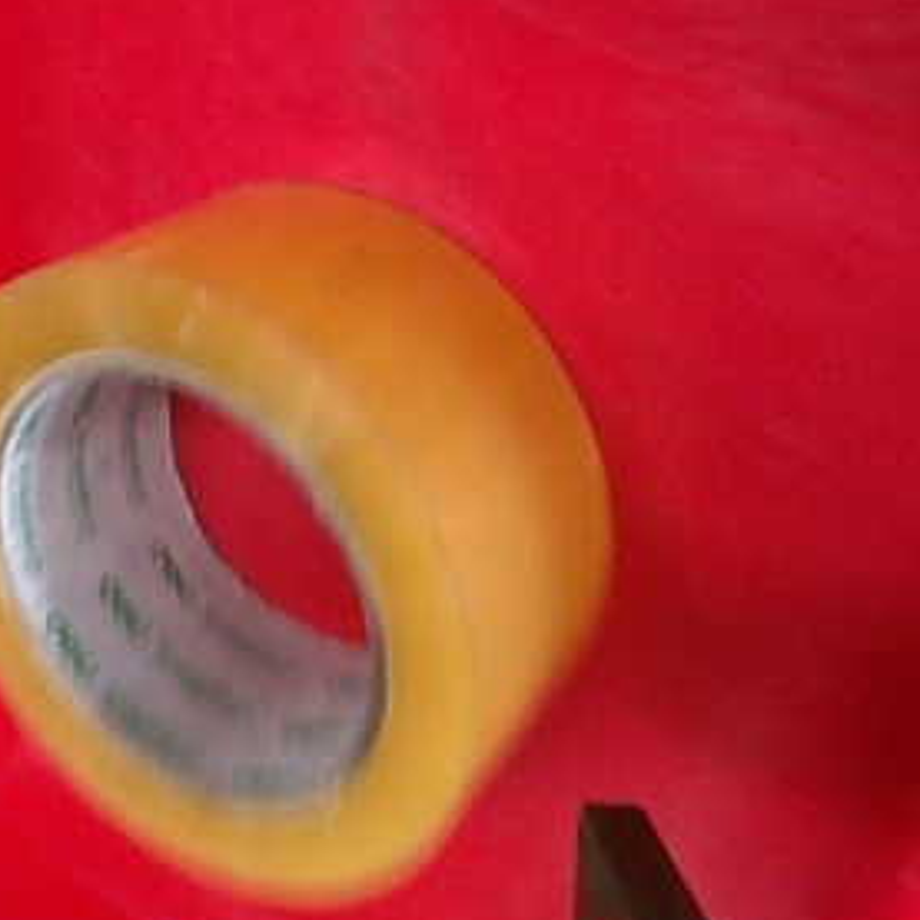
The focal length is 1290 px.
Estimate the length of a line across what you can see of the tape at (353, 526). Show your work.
Actual size ≈ 10.5 cm
Edges: (157, 225), (415, 869)
Apparent size = √((415 - 157)² + (869 - 225)²) = 694 px
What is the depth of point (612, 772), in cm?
22.4
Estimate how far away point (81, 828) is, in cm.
32.9
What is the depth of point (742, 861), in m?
0.215
